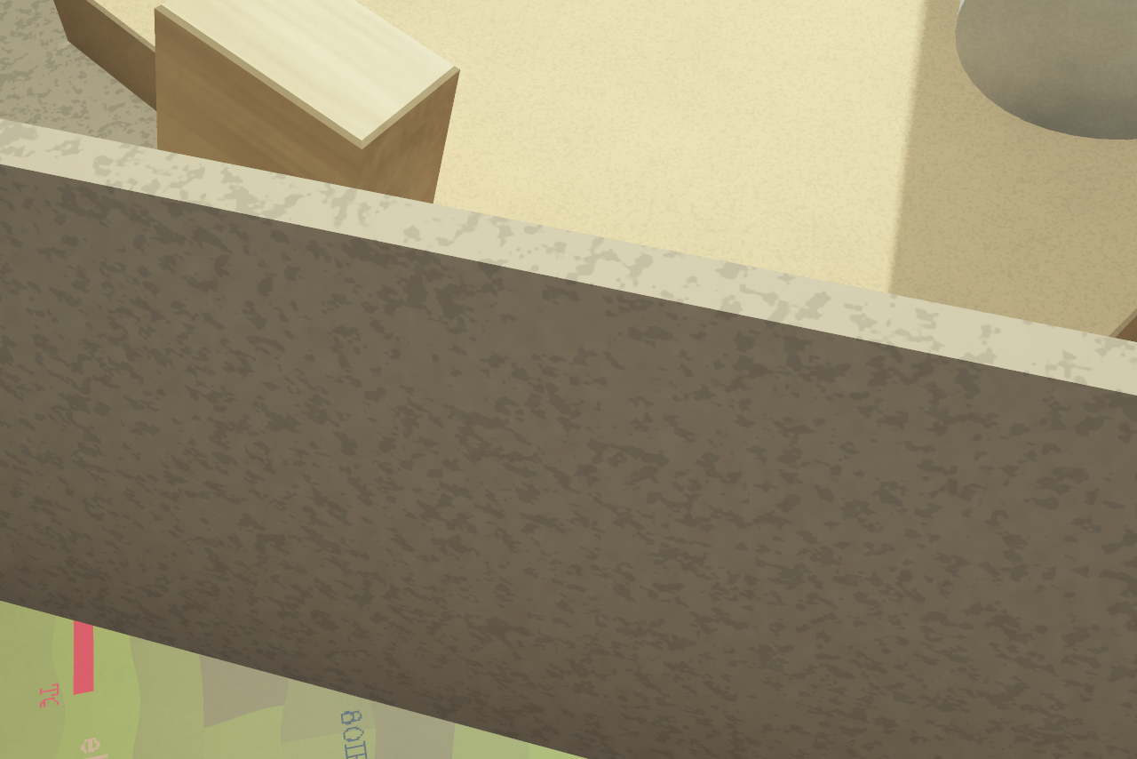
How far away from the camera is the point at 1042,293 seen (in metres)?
0.274

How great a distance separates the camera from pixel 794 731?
218 mm

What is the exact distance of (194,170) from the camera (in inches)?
6.49

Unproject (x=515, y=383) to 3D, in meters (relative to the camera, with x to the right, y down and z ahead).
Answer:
(-0.006, 0.000, 0.170)

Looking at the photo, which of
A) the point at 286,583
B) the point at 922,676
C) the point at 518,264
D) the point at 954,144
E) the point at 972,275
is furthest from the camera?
the point at 954,144

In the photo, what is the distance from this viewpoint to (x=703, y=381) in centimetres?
16.0

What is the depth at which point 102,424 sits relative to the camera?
206 mm

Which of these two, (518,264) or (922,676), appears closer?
(518,264)

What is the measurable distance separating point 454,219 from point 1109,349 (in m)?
0.069

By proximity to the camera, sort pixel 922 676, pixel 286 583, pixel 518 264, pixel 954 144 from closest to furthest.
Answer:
pixel 518 264
pixel 922 676
pixel 286 583
pixel 954 144

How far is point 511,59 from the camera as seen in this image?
0.320 meters

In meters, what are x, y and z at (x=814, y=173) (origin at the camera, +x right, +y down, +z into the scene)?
(0.050, -0.042, 0.295)

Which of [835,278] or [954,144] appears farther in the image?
[954,144]

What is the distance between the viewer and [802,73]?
31.4 cm

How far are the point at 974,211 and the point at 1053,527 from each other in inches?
5.42

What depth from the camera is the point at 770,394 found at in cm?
15.8

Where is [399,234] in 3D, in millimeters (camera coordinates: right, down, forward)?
(-18, -16, 158)

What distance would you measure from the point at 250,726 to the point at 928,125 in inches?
7.06

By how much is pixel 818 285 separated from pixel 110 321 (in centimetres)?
9.0

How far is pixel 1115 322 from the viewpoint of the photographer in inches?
10.59

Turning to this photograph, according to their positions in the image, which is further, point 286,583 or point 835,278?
point 835,278

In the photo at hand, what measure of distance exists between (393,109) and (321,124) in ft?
0.041

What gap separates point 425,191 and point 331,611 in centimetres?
8.4
